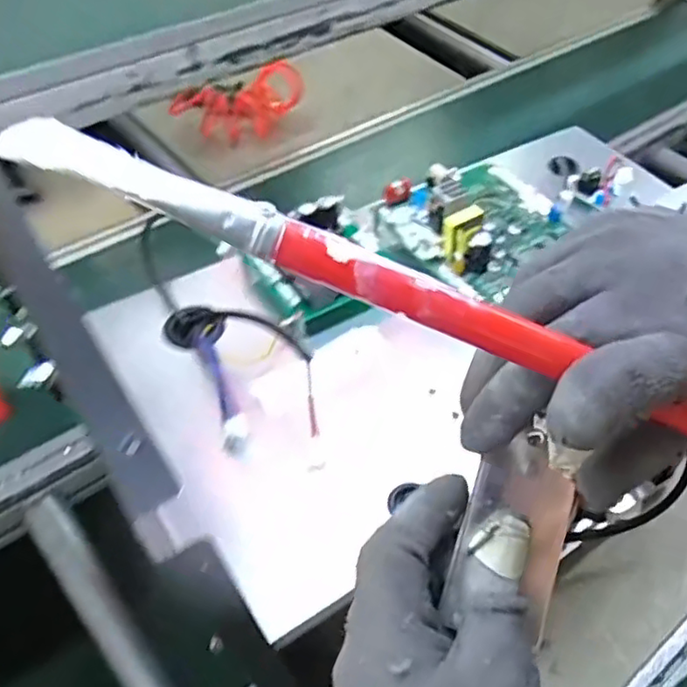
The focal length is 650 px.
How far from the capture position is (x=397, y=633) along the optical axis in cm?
20.9

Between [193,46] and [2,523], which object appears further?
[2,523]

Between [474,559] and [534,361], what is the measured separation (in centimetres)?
7.9

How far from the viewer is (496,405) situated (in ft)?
0.76

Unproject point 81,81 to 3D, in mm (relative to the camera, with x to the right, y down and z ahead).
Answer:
(-220, -224, 638)

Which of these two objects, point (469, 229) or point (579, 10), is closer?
point (469, 229)

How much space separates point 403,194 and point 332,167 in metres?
0.75

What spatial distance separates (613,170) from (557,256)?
0.35 meters

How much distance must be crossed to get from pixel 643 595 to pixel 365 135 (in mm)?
907

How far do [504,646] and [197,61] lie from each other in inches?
24.53

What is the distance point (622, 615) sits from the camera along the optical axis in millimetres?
647

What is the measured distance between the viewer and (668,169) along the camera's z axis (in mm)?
1171

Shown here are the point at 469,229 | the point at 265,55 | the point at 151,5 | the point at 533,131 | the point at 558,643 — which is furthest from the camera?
the point at 533,131

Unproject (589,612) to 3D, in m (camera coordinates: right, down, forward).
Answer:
(0.270, 0.293, 0.648)

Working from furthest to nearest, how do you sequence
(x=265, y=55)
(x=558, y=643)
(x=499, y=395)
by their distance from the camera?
(x=265, y=55)
(x=558, y=643)
(x=499, y=395)

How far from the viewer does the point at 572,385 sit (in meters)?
0.19

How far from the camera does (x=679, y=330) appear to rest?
0.19 meters

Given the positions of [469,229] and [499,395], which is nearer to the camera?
[499,395]

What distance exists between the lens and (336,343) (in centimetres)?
48.1

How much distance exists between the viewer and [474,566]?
0.22 metres

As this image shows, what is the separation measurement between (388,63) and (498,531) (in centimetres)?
132.1

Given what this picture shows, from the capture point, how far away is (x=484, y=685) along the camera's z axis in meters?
0.20

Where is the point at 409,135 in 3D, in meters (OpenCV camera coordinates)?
(0.136, -0.385, 1.254)
